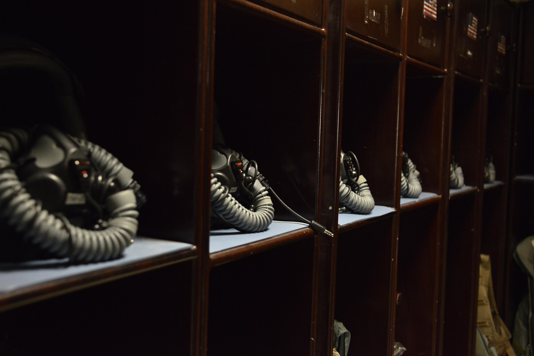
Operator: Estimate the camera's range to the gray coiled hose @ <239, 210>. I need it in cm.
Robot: About 195.0 centimeters from the camera.
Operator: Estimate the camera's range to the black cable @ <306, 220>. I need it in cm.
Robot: About 215.9 centimeters from the camera.
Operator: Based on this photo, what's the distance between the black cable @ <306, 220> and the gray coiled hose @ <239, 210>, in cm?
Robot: Best guess: 28.7 centimeters.
